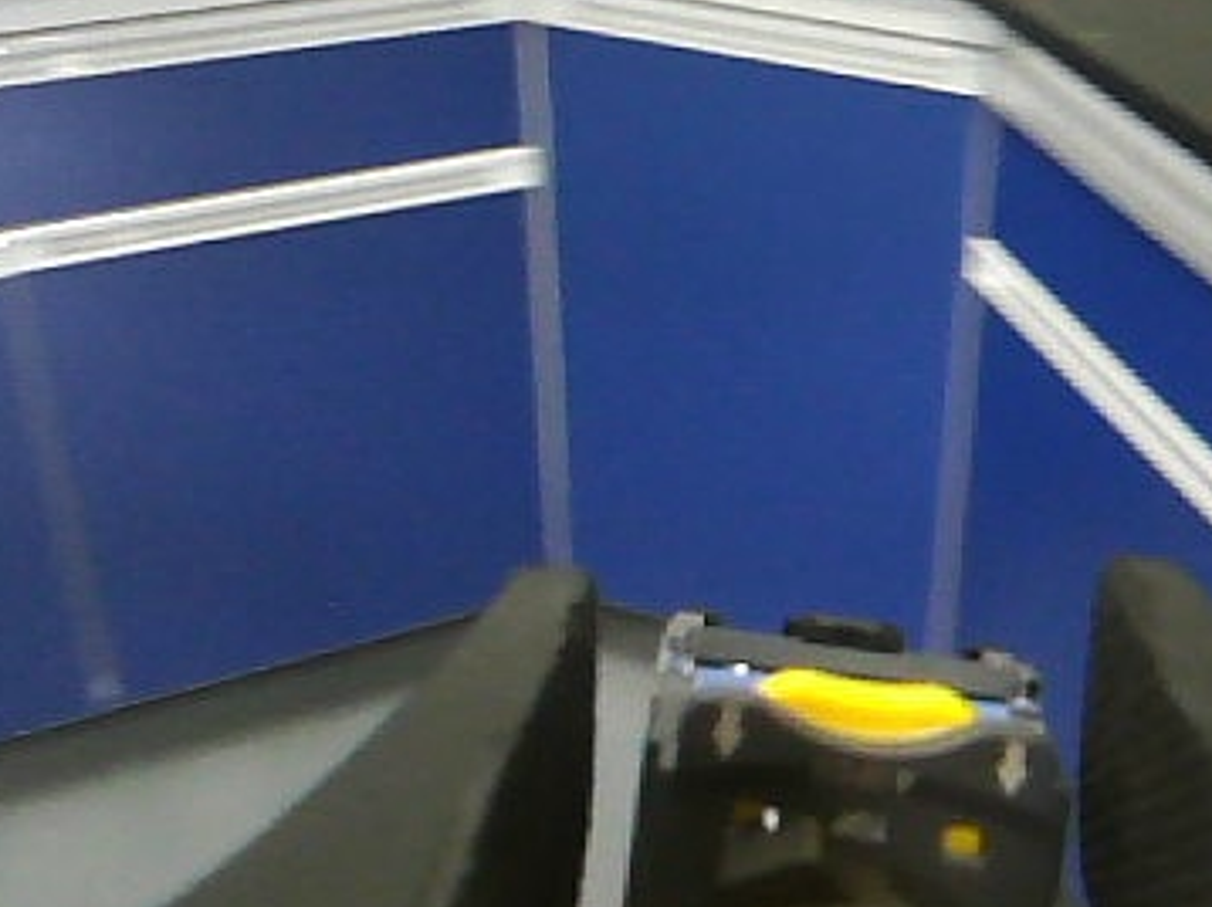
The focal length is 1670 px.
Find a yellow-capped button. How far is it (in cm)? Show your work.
Position in the image: (861, 709)
Opposite edges: (762, 695), (974, 720)
Size in pixels = sqrt((974 - 762)^2 + (720 - 695)^2) = 213 px
Real size: about 1.2 cm
Distance from the camera = focal length * real size / size in pixels = 1670 * 1.2 / 213 = 9.4 cm
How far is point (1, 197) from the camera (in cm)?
122.6
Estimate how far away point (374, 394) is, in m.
1.424
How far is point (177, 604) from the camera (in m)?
1.443
